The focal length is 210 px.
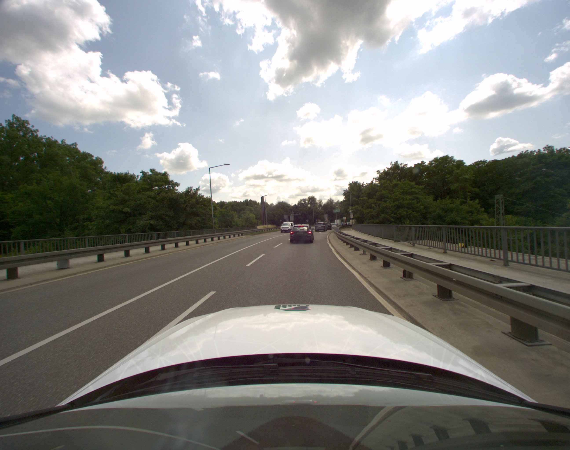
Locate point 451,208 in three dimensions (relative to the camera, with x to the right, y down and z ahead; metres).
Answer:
(29.08, -2.64, 38.23)

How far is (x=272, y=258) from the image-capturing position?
31.3ft

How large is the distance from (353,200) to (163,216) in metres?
36.2

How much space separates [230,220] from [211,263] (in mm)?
30979

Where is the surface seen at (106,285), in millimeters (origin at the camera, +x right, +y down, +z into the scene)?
(-4769, 1586, 5591)

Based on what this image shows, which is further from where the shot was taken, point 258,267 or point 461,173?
point 461,173

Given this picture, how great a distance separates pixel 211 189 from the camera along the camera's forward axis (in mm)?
25996

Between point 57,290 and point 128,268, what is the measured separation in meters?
2.53

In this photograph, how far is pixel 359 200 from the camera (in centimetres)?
4750

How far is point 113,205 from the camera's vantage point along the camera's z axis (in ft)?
70.7

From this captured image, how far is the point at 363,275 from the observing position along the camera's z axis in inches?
232

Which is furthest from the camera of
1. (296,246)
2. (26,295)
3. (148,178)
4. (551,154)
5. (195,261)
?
(551,154)

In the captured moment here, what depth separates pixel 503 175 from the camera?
5157 centimetres

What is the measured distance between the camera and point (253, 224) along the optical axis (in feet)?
129

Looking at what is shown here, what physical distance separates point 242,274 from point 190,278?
144 cm

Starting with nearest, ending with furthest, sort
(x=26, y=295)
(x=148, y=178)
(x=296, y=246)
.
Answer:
(x=26, y=295)
(x=296, y=246)
(x=148, y=178)

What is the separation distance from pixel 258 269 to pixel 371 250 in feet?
12.4

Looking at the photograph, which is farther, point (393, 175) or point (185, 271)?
point (393, 175)

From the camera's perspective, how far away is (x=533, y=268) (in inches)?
197

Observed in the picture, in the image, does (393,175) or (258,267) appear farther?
(393,175)

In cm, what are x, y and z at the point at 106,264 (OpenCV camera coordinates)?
(-715, 156, 838)

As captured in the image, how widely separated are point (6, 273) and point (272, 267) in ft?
28.5

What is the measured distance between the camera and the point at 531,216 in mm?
42300
